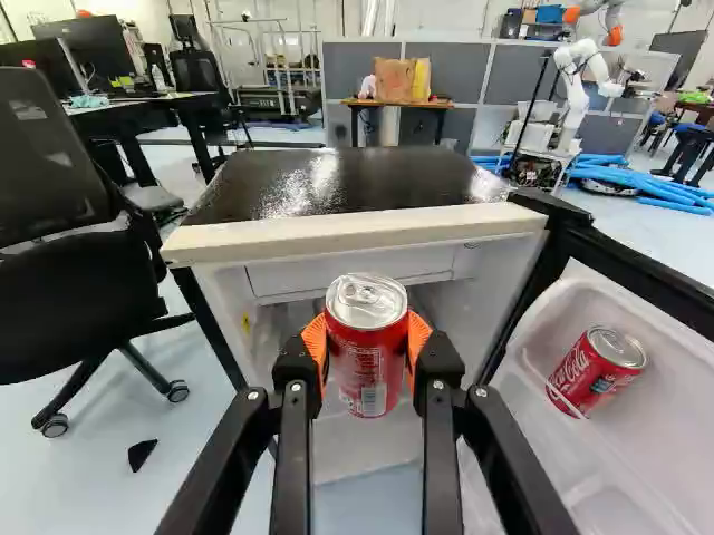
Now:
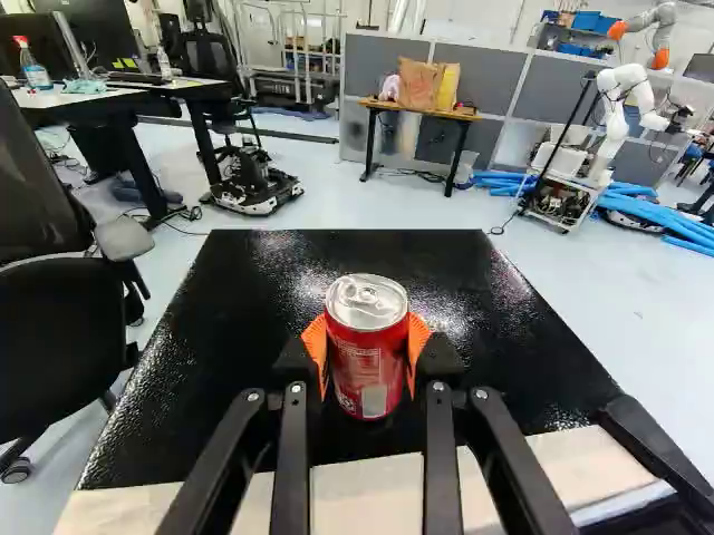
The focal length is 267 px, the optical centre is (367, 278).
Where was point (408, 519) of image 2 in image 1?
[380, 227]
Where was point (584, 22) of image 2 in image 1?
[546, 16]
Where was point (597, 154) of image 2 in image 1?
[563, 126]
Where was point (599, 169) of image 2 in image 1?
[567, 140]
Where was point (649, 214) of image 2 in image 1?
[622, 179]
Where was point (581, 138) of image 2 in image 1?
[548, 115]
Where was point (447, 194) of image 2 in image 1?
hidden
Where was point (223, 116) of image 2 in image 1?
[215, 127]
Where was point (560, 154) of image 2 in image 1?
[529, 129]
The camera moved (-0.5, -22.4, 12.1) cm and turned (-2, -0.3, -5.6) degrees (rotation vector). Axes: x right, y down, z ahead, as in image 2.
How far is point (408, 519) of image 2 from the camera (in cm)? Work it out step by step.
Match in image 1: (380, 227)
Lens distortion: small
With the camera's turn undone = (380, 227) rotated by (2, 0.3, 5.6) degrees = (387, 219)
Disparity in y = 219 - 519 = -300 px
Pixels from centre = 219 - 278 = -59 px
Depth = (focal length * move down - pixels from centre * move ahead) / disparity = (267 * (-22.4) - (-59) * 12.1) / (-300) = (-5980.8 - (-713.9)) / (-300) = -5266.9 / (-300) = 17.6 cm
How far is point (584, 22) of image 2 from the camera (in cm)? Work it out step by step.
Match in image 1: (546, 16)
Lens distortion: too large to triangulate
Depth by eye ≈ 553.1 cm
